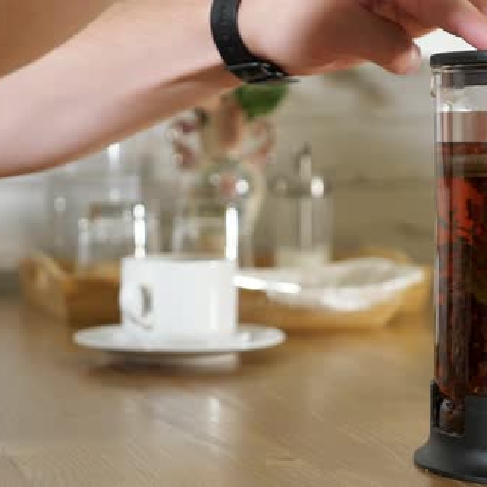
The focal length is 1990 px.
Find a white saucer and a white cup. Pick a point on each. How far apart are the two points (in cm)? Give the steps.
White saucer: pixel (178, 346), depth ≈ 136.0 cm
White cup: pixel (178, 297), depth ≈ 139.4 cm
Offset across the image ≈ 3.3 cm
Depth offset = 139.4 − 136.0 = 3.4 cm
Total distance = √(offset across the image² + depth offset²) = √(3.3² + 3.4²) = 4.7 cm
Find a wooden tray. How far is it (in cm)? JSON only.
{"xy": [254, 307], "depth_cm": 158.3}
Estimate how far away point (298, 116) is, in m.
2.062
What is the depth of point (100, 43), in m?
1.335
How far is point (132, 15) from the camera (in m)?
1.323
